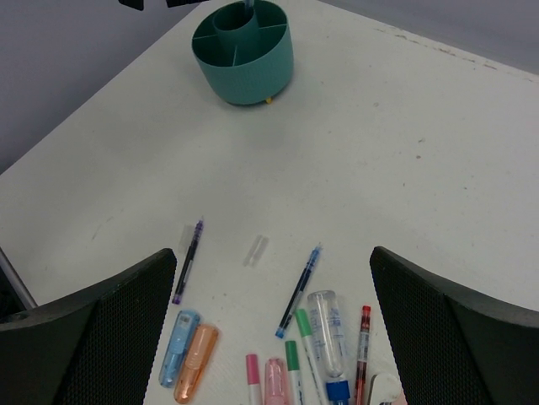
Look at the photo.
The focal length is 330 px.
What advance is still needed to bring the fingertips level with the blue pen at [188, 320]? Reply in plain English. Along the gripper's pointing direction, the blue pen at [188, 320] lies ahead of the fingertips by 68 millimetres.
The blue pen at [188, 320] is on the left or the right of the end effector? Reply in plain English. To grasp the blue pen at [188, 320], the jaws have to slide left.
